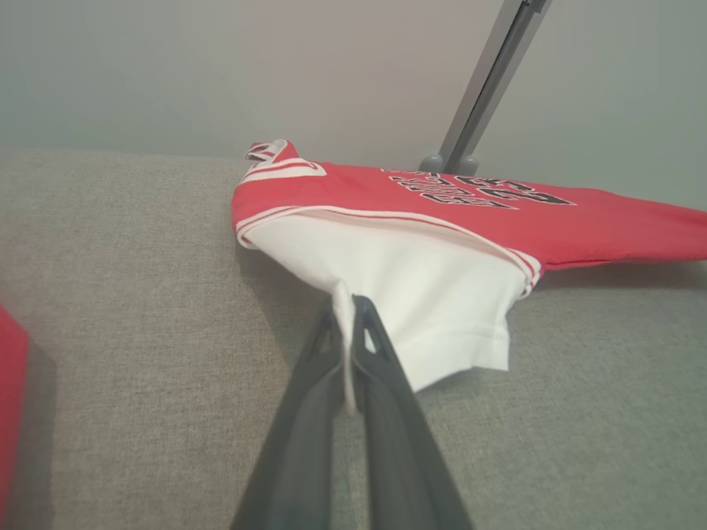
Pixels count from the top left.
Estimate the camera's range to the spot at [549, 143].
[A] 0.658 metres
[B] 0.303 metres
[A]
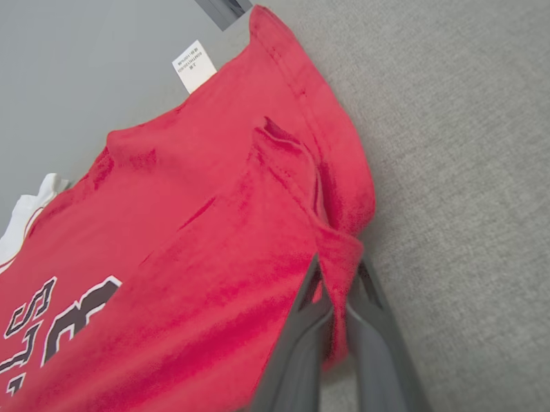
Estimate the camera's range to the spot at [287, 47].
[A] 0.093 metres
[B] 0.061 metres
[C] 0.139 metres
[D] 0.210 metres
[D]
